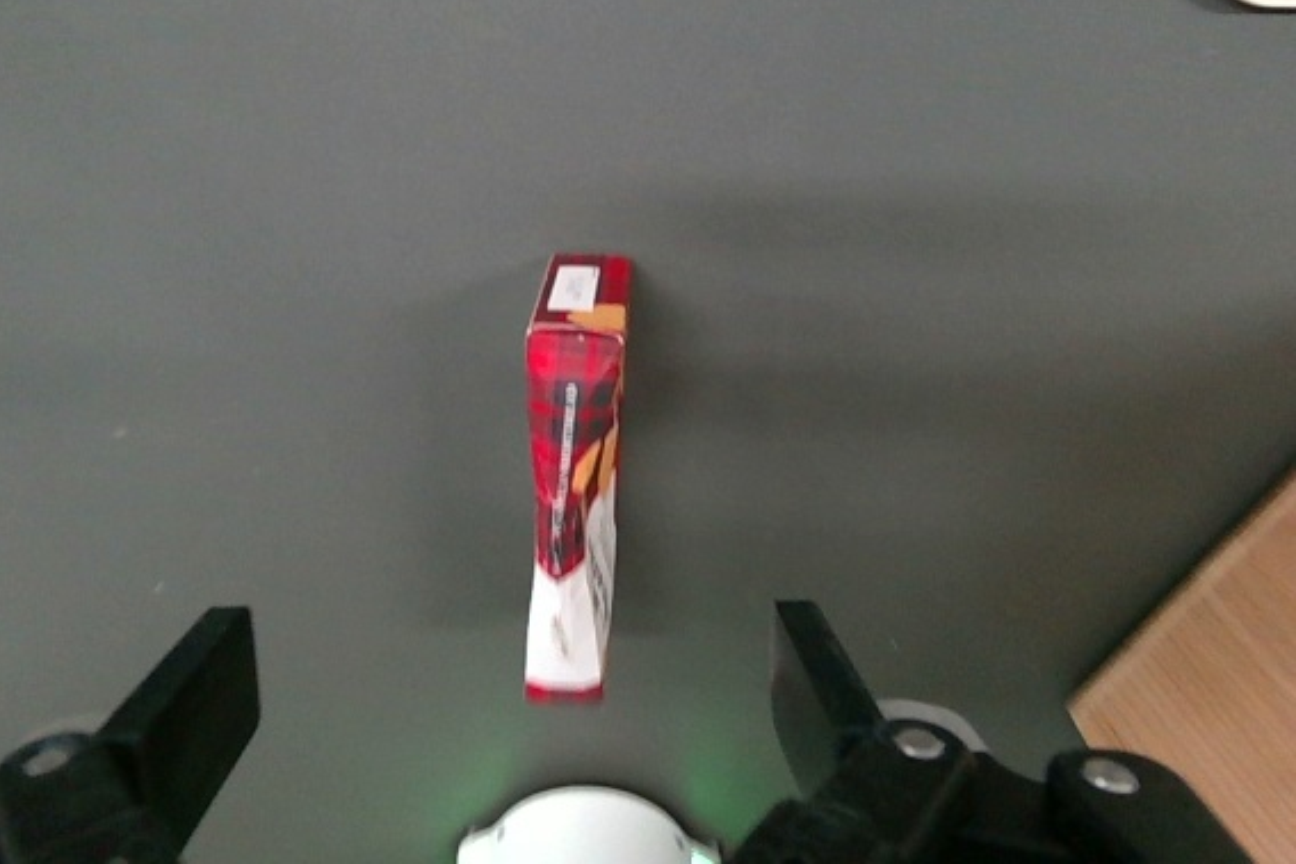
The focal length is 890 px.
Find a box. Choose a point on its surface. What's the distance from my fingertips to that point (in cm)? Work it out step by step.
Where the fingertips would meet: at (506, 612), depth ≈ 16.3 cm
Box: at (578, 322), depth ≈ 38.0 cm
Ahead = object depth − fingertip depth = 38.0 − 16.3 = 21.7 cm
Right of the fingertips ≈ 1.5 cm
Down from the fingertips ≈ -5.5 cm
Distance = √(ahead² + right² + down²) = √(21.7² + 1.5² + (-5.5)²) = 22.4 cm
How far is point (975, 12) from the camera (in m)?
0.408
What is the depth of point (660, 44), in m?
0.421
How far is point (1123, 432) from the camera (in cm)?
48.6
